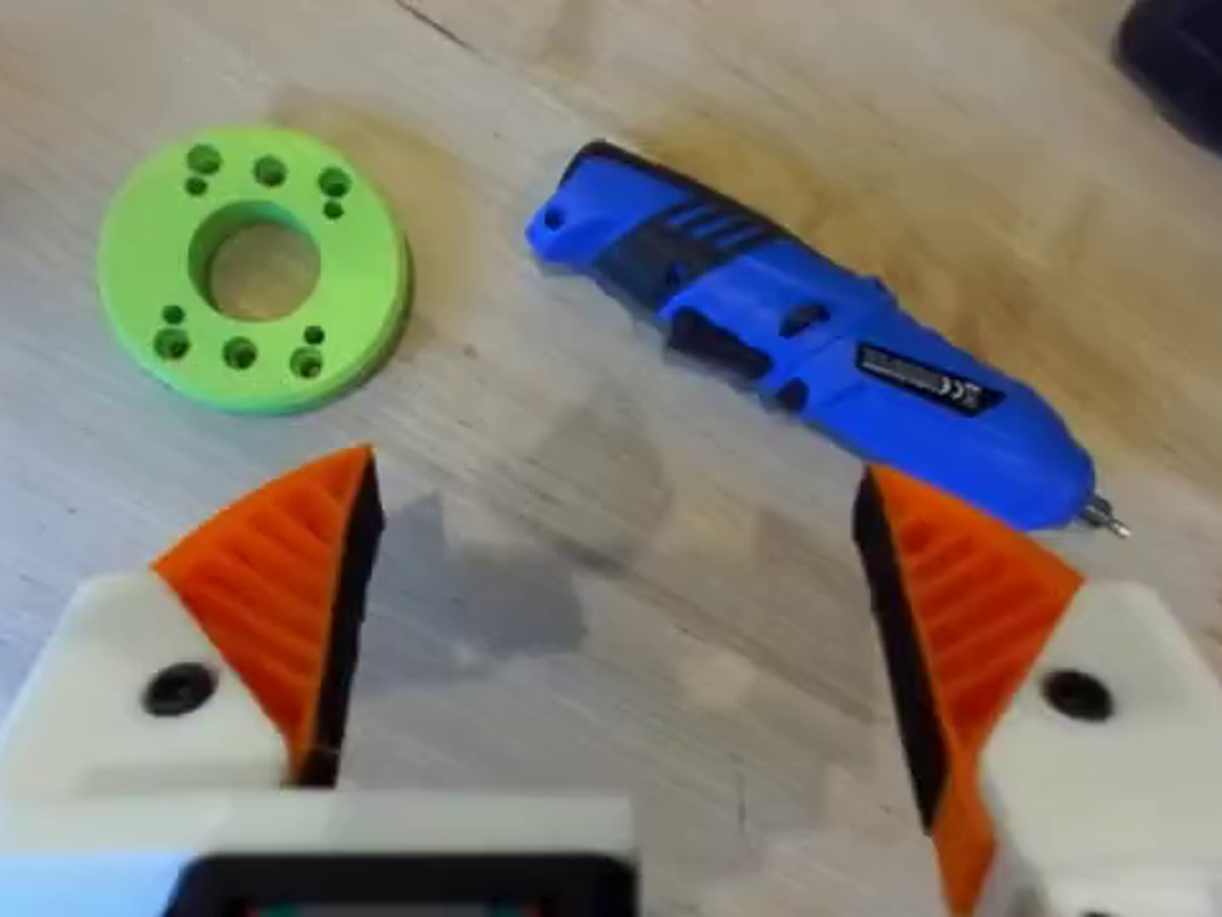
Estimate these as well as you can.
Input: How broad is the green disc at column 245, row 177, in cm?
Output: 9.0
Input: The screwdriver at column 772, row 314 width, in cm?
Output: 4.9
Input: Let me know the depth of the screwdriver at column 772, row 314. I need it in cm.
Output: 28.8
